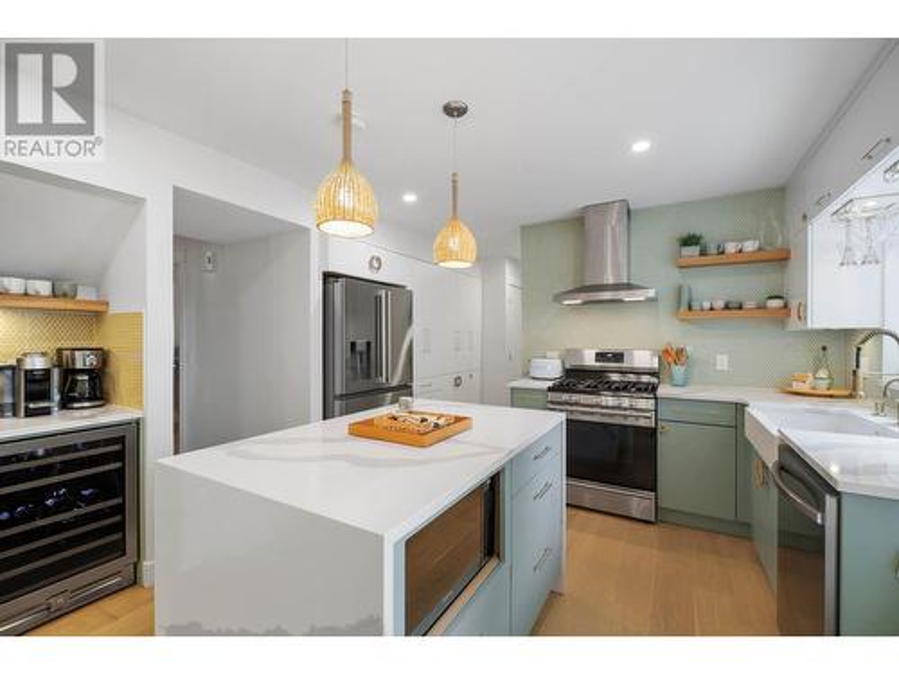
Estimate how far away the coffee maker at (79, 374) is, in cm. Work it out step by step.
Edges: (82, 346), (81, 408)
Actual size ~ 33.4 cm
Size in pixels = sqrt((82 - 81)**2 + (408 - 346)**2) = 62 px
Focal length ~ 390 px
Distance from the camera = focal length * actual size / size in pixels = 390 * 33.4 / 62 = 210.1 cm
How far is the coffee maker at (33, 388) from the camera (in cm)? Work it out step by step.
Edges: (36, 352), (36, 416)
Actual size ~ 32.1 cm
Size in pixels = 416 - 352 = 64 px
Distance from the camera = focal length * actual size / size in pixels = 390 * 32.1 / 64 = 195.6 cm
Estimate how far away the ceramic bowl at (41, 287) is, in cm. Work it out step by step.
Edges: (26, 287), (53, 288)
Actual size ~ 14.2 cm
Size in pixels = sqrt((53 - 26)**2 + (288 - 287)**2) = 27 px
Distance from the camera = focal length * actual size / size in pixels = 390 * 14.2 / 27 = 205.1 cm
